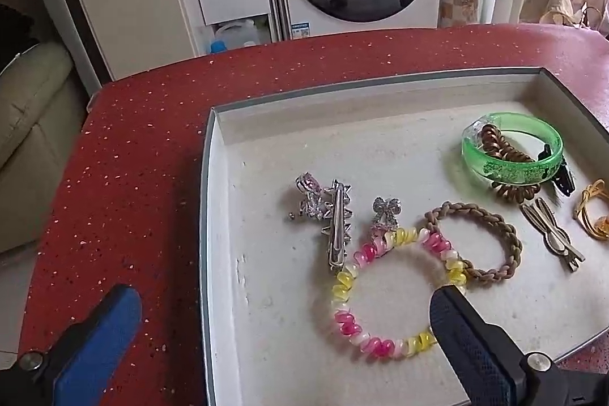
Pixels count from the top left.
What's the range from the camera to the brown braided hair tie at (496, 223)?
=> 17.9 cm
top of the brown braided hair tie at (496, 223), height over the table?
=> 2.1 cm
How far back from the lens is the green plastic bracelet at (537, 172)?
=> 17.1 cm
